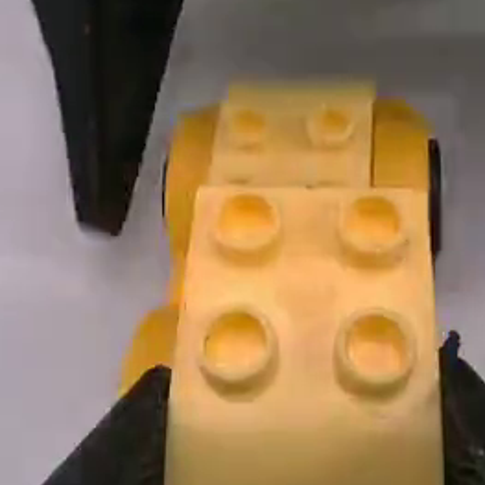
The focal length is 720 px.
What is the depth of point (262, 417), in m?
0.080
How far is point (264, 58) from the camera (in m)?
0.209
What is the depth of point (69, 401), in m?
0.159
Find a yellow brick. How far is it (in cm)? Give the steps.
Position in the image: (307, 441)
Edges: (174, 380), (437, 380)
Size in the image = 437 - 174 = 263 px
Actual size: about 3.0 cm
Depth = focal length * actual size / size in the image = 720 * 3.0 / 263 = 8.2 cm
